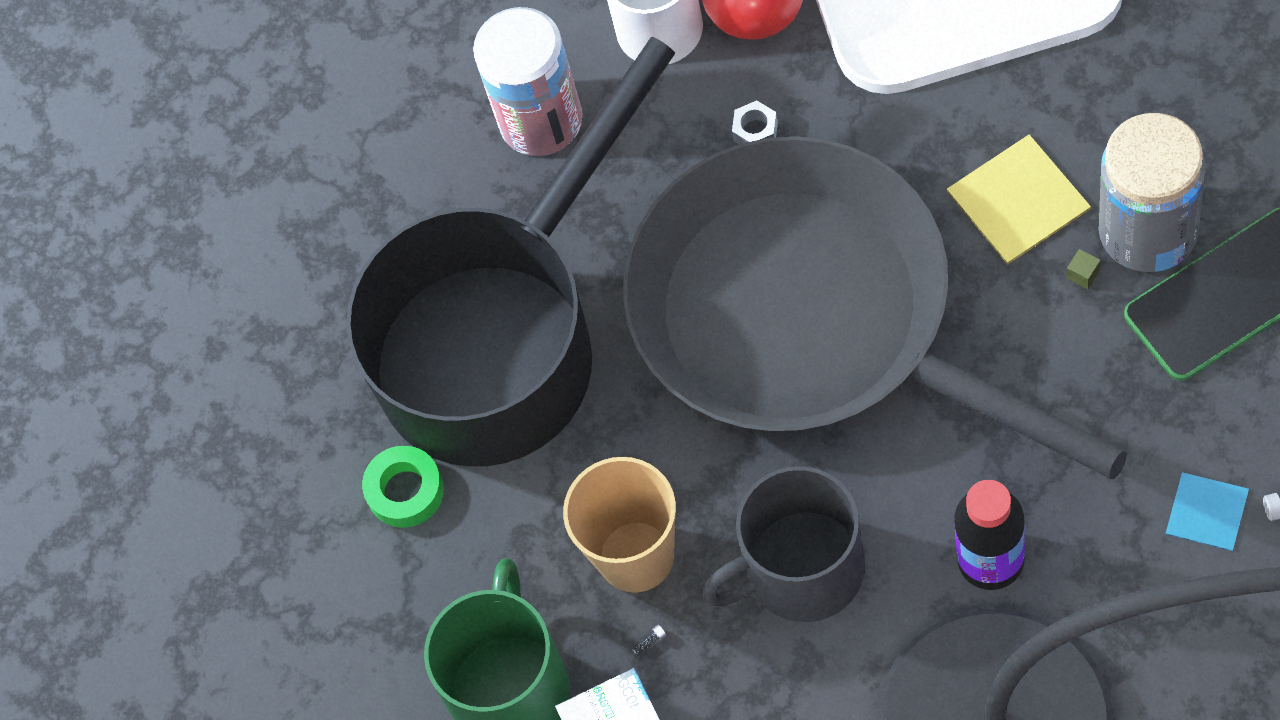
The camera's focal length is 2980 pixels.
In the actual world, the bottle at pixel (990, 536) is how far from the surface at (391, 257)? Measure in cm. Use a full sentence.
Answer: Taking depth into account, the bottle at pixel (990, 536) and the surface at (391, 257) are 50 centimeters apart.
How far are the nut at pixel (752, 115) and the surface at (569, 215) from each other? Measure in cm. Reply in plain English.
Answer: Straight-line distance, the nut at pixel (752, 115) to the surface at (569, 215): 16 centimeters.
distance camera the can at pixel (528, 81)
Measure in cm. Use a full sentence.
Answer: The estimated depth of the can at pixel (528, 81) from the camera is 220 centimeters.
Determine whether the surface at (981, 543) is located at a distance greater than 300 centimeters from the camera. Return a boolean.
Answer: False
Tell me the distance between the camera and the bottle at pixel (990, 536). Measure in cm. Use a full sentence.
Answer: Seen from the camera, the bottle at pixel (990, 536) lies at a depth of 204 centimeters.
